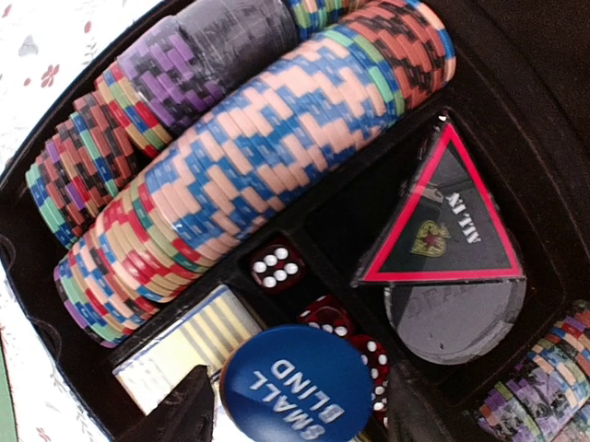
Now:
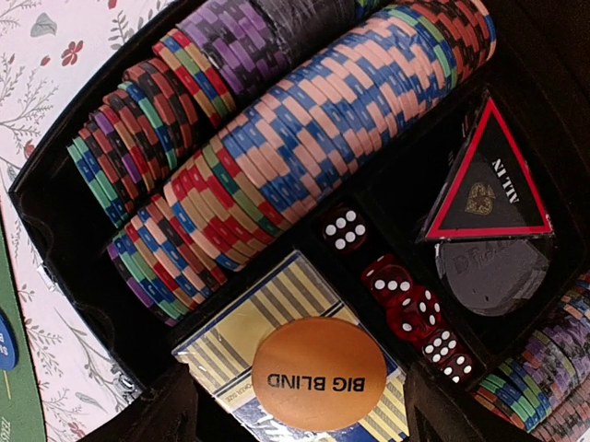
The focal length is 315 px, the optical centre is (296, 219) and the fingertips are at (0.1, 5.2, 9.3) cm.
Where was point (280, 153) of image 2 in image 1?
[191, 190]
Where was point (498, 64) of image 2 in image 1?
[461, 84]
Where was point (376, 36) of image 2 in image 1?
[304, 61]
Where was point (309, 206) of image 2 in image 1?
[229, 244]
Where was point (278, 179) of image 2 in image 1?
[189, 216]
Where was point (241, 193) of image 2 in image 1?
[155, 229]
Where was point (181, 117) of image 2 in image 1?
[115, 149]
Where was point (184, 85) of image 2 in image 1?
[117, 118]
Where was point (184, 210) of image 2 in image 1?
[108, 241]
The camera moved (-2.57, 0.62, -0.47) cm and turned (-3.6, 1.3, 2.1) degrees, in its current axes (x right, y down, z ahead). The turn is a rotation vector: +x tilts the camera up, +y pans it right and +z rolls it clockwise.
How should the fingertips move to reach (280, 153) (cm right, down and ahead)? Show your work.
Match in image 1: (191, 190)
Lens distortion: small
Corrected for the turn = (191, 190) rotated by (3.6, -1.3, -2.1) degrees = (181, 174)
Shift in x = 181 - 280 = -99 px
Pixels from centre = 181 - 296 = -115 px
Depth = (focal length * move right - pixels from centre * move ahead) / shift = (315 * (-2.57) - (-115) * (-0.47)) / (-99) = (-809.55 - 54.05) / (-99) = -863.6 / (-99) = 8.7 cm
Right of the camera = (x - centre x) * depth / focal length = (280 - 296) * 8.7 / 315 = -0.4 cm
Down from the camera = (y - centre y) * depth / focal length = (153 - 219) * 8.7 / 315 = -1.8 cm
From the fingertips = (right, down, depth) - fingertips = (-0.4, -1.8, 8.7) - (0.1, 5.2, 9.3) = (-0.5, -7.0, -0.6) cm
Between the fingers? no
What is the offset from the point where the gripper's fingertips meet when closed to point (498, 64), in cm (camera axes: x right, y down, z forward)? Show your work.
Match in image 1: (461, 84)
Lens distortion: too large to triangulate
Estimated depth ~ 9.4 cm
Right of the camera ~ 7.8 cm
Down from the camera ~ -6.0 cm
From the fingertips = (right, down, depth) - fingertips = (7.8, -6.0, 9.4) - (0.1, 5.2, 9.3) = (7.7, -11.2, 0.1) cm
Between the fingers? no
